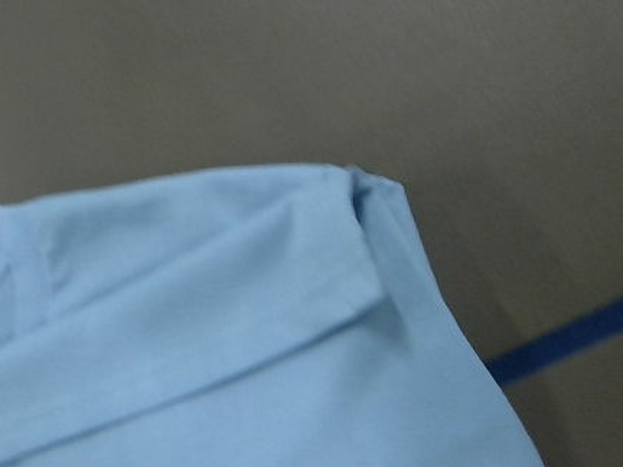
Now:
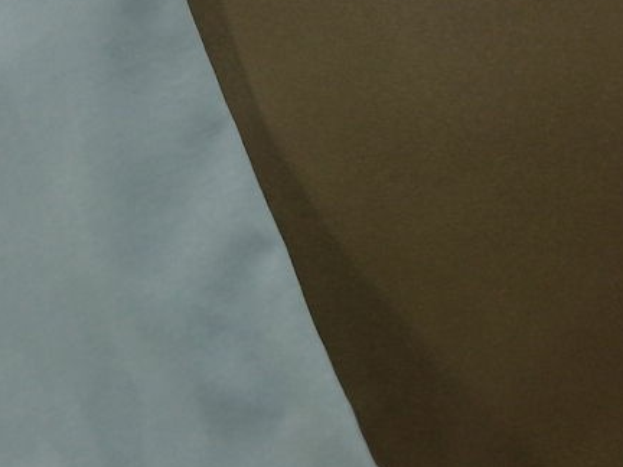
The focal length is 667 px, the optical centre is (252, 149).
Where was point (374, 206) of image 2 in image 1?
out of view
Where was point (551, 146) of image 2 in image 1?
out of view
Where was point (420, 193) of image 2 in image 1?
out of view
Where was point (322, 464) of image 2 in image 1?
out of view
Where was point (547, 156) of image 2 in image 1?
out of view
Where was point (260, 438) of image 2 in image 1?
out of view
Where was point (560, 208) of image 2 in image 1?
out of view
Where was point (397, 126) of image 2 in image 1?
out of view
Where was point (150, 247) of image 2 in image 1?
out of view
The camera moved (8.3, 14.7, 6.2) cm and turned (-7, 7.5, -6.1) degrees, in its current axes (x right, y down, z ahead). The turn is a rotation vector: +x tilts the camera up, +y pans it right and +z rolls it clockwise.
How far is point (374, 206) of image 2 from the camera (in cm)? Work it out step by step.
Same point in image 1: out of view, so can't triangulate
Depth ≈ 16.5 cm
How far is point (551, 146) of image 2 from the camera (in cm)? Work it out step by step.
Same point in image 1: out of view, so can't triangulate
Depth ≈ 15.6 cm
